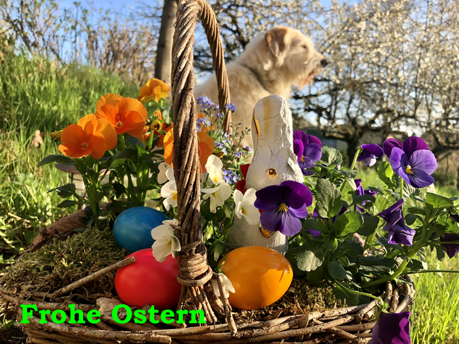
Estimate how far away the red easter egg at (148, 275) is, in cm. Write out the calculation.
Edges: (114, 284), (180, 284)
Physical span ≈ 4.5 cm
Span in pixels = 180 - 114 = 66 px
Focal length ≈ 380 px
Depth = focal length * physical span / span in pixels = 380 * 4.5 / 66 = 25.9 cm
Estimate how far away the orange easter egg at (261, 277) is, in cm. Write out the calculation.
Edges: (222, 270), (292, 270)
Physical span ≈ 4.8 cm
Span in pixels = 292 - 222 = 70 px
Depth = focal length * physical span / span in pixels = 380 * 4.8 / 70 = 26.1 cm
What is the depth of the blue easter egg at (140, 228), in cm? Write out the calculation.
Edges: (153, 208), (128, 251)
Physical span ≈ 4.1 cm
Span in pixels = sqrt((153 - 128)^2 + (251 - 208)^2) = 50 px
Depth = focal length * physical span / span in pixels = 380 * 4.1 / 50 = 31.2 cm
